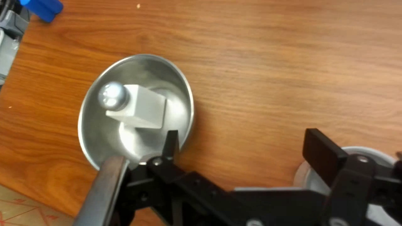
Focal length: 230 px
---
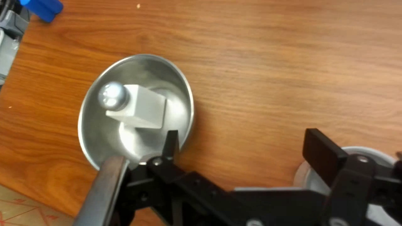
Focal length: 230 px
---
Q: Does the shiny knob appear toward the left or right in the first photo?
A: left
